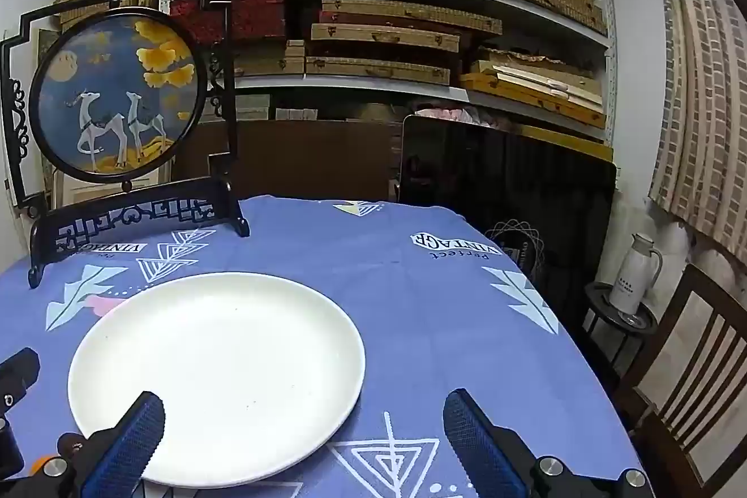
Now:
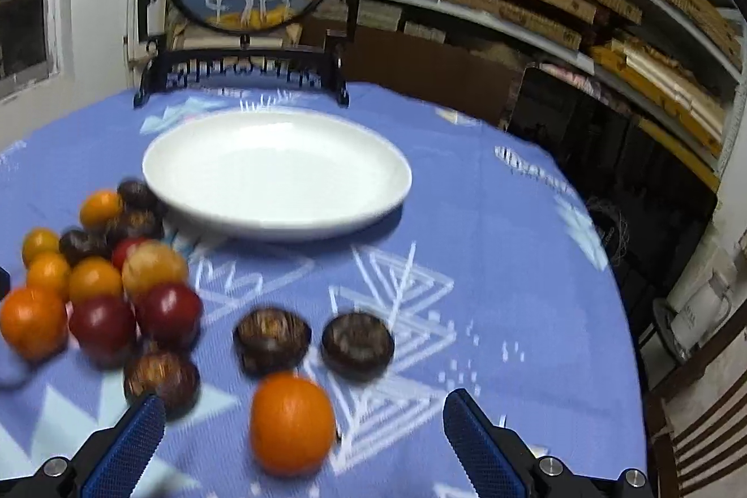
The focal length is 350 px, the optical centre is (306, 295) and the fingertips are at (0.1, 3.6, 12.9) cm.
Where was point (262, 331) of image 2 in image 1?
out of view
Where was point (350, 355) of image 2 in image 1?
out of view
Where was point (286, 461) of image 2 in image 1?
out of view
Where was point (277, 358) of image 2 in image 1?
out of view
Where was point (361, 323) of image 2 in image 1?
out of view
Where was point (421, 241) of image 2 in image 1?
[391, 405]
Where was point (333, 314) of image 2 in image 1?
out of view
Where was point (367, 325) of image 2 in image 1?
out of view
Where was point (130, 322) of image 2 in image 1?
out of view
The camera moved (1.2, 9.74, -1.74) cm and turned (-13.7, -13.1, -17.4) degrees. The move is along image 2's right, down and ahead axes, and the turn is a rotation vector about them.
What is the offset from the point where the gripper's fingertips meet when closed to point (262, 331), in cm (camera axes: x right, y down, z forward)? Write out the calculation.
Same point in image 1: out of view, so can't triangulate
Estimated depth ≈ 18.4 cm
Right of the camera = (x - centre x) × depth / focal length = (262 - 306) × 18.4 / 350 = -2.3 cm
Down from the camera = (y - centre y) × depth / focal length = (331 - 295) × 18.4 / 350 = 1.9 cm
From the fingertips = (right, down, depth) - fingertips = (-2.3, 1.9, 18.4) - (0.1, 3.6, 12.9) = (-2.4, -1.7, 5.5) cm
Between the fingers? no
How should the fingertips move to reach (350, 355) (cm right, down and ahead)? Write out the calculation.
Same point in image 1: out of view, so can't triangulate
Estimated depth ≈ 18.1 cm
Right of the camera = (x - centre x) × depth / focal length = (350 - 306) × 18.1 / 350 = 2.3 cm
Down from the camera = (y - centre y) × depth / focal length = (355 - 295) × 18.1 / 350 = 3.1 cm
From the fingertips = (right, down, depth) - fingertips = (2.3, 3.1, 18.1) - (0.1, 3.6, 12.9) = (2.2, -0.5, 5.2) cm
Between the fingers? no
